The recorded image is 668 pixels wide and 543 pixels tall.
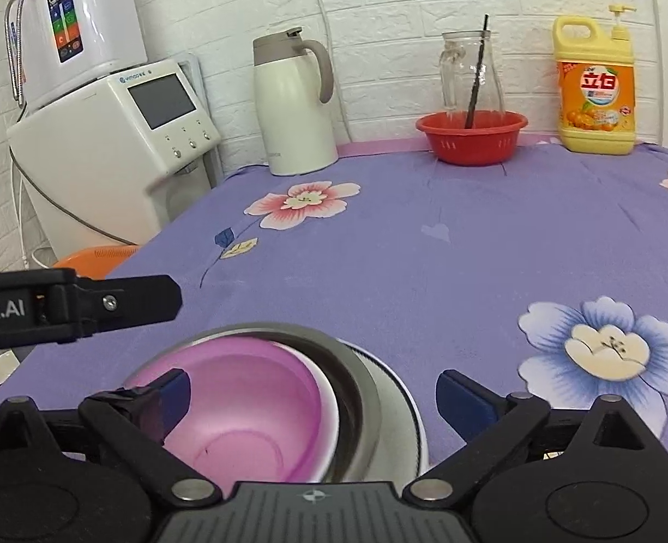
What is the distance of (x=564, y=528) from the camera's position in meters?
0.04

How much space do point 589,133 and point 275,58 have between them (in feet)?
1.80

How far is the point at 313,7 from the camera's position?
2.186 feet

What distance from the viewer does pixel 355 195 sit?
0.56 metres

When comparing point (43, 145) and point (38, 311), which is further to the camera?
point (43, 145)

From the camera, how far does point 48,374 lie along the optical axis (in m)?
0.32

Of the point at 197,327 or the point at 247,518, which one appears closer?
the point at 247,518

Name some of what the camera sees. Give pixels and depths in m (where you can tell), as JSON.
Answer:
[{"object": "pink bowl", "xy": [255, 408]}, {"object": "glass pitcher", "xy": [470, 70]}, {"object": "red basket", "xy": [470, 135], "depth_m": 0.549}, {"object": "cream thermos jug", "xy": [296, 108], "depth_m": 0.654}, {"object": "tabletop", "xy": [451, 255], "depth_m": 0.377}, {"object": "white plate", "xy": [402, 408], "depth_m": 0.179}]

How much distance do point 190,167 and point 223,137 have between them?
138mm

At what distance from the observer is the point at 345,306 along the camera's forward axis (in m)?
0.34

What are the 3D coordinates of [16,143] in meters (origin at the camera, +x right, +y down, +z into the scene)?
(-0.731, -0.300, 0.697)

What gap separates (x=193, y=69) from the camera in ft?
2.52

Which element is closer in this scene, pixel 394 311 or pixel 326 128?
pixel 394 311

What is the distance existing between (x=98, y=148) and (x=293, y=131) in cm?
37.9

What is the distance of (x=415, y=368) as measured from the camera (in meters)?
0.26

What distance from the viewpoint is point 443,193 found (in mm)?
514

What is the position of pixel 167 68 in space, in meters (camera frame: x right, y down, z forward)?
(-0.340, -0.420, 0.716)

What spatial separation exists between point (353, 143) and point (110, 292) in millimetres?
733
